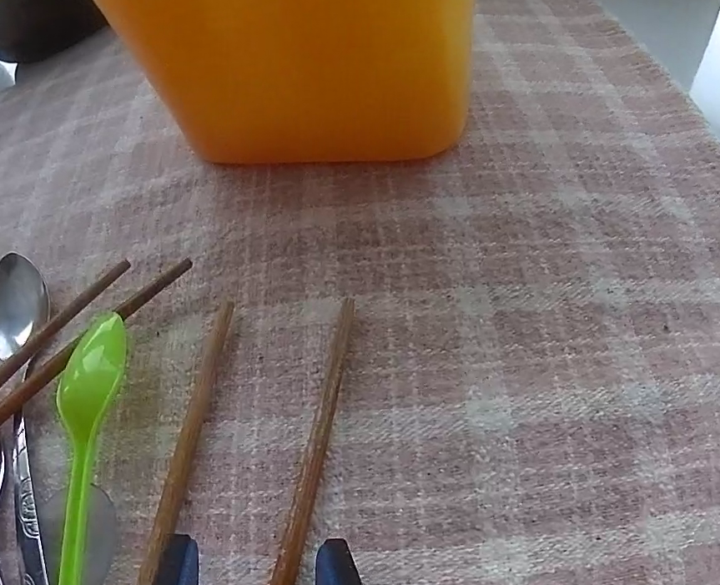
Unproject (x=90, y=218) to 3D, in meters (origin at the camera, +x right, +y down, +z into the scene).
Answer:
(-0.116, -0.038, 0.206)

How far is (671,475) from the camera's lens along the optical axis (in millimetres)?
123

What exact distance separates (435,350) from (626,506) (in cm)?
7.2

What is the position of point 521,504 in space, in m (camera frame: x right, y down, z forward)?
(0.045, 0.053, 0.124)

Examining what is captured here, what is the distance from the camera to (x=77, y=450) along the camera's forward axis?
0.128 metres

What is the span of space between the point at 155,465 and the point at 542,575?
0.382 ft

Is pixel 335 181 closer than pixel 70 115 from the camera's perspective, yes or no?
Yes

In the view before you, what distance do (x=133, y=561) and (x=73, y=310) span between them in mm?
97

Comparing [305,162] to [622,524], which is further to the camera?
[305,162]

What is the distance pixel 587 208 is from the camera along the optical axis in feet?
0.590

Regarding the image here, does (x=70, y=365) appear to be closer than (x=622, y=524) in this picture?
No

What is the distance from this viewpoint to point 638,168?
0.627 feet

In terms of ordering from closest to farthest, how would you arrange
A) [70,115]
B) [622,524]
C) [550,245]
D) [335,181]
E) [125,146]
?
[622,524], [550,245], [335,181], [125,146], [70,115]

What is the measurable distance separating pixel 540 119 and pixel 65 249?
0.214m

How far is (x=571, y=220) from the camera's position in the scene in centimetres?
17.7

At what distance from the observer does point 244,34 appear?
0.482 ft

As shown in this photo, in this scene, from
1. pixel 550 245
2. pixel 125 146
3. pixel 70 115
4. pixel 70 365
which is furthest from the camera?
pixel 70 115

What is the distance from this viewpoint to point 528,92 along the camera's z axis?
0.223 metres

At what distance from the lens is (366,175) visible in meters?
0.197

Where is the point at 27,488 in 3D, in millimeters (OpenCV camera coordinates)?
(-107, 60, 132)

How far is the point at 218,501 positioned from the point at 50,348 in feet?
0.309

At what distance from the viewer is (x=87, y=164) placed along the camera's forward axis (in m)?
0.230

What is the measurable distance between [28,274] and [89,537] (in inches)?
4.40
